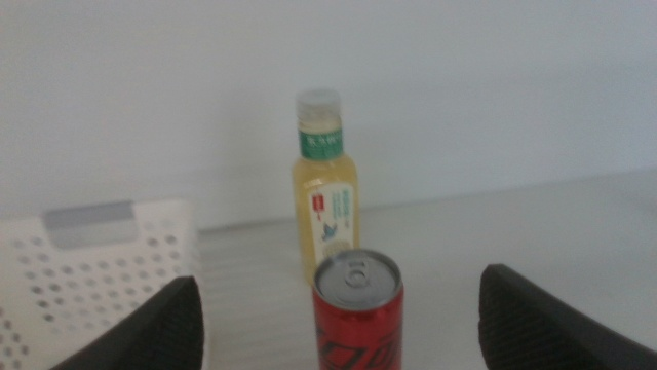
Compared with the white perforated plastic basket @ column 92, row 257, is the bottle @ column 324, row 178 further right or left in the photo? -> Right
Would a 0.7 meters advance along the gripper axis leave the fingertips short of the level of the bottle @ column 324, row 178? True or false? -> False
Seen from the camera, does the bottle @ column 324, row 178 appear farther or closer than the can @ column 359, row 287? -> Farther
